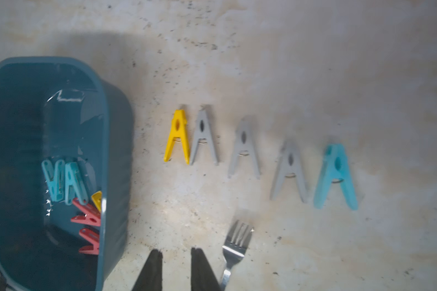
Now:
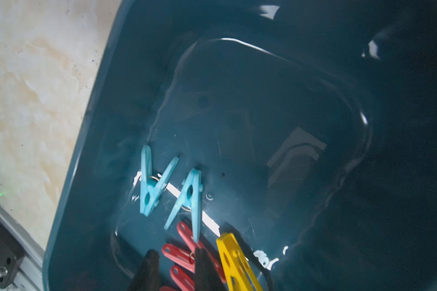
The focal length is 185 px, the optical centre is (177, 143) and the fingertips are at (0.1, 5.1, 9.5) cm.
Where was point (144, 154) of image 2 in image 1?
[44, 165]
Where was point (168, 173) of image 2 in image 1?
[57, 170]
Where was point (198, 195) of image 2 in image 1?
[74, 176]
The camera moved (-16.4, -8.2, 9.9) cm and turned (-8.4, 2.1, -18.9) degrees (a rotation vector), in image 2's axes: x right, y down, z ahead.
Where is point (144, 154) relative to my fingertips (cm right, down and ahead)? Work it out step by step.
In image 1: (44, 165)
Lens distortion: small
Without the rotation = (44, 165) rotated by (8.4, -2.1, 18.9) degrees = (37, 91)
Disparity in x = 37 − 144 = -107 px
Pixels from centre = 37 − 177 = -140 px
Depth = (focal length × move right − pixels from centre × move ahead) ÷ disparity = (185 × (-16.4) − (-140) × 9.9) ÷ (-107) = (-3034 − (-1386)) ÷ (-107) = -1648 ÷ (-107) = 15.4 cm
Right of the camera = (x − centre x) × depth ÷ focal length = (144 − 177) × 15.4 ÷ 185 = -2.7 cm
Down from the camera = (y − centre y) × depth ÷ focal length = (154 − 143) × 15.4 ÷ 185 = 0.9 cm
Offset = (right, down, depth) − fingertips = (-2.7, 0.9, 15.4) − (0.1, 5.1, 9.5) = (-2.8, -4.2, 5.9) cm
If I closed now, would that point be between the fingertips? no
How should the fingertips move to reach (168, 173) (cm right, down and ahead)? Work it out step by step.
In image 1: (57, 170)
Lens distortion: small
Without the rotation = (57, 170) rotated by (8.4, -2.1, 18.9) degrees = (49, 101)
Disparity in x = 49 − 168 = -119 px
Pixels from centre = 49 − 177 = -128 px
Depth = (focal length × move right − pixels from centre × move ahead) ÷ disparity = (185 × (-16.4) − (-128) × 9.9) ÷ (-119) = (-3034 − (-1267.2)) ÷ (-119) = -1766.8 ÷ (-119) = 14.8 cm
Right of the camera = (x − centre x) × depth ÷ focal length = (168 − 177) × 14.8 ÷ 185 = -0.7 cm
Down from the camera = (y − centre y) × depth ÷ focal length = (173 − 143) × 14.8 ÷ 185 = 2.4 cm
Offset = (right, down, depth) − fingertips = (-0.7, 2.4, 14.8) − (0.1, 5.1, 9.5) = (-0.8, -2.7, 5.3) cm
If I closed now, would that point be between the fingertips? no
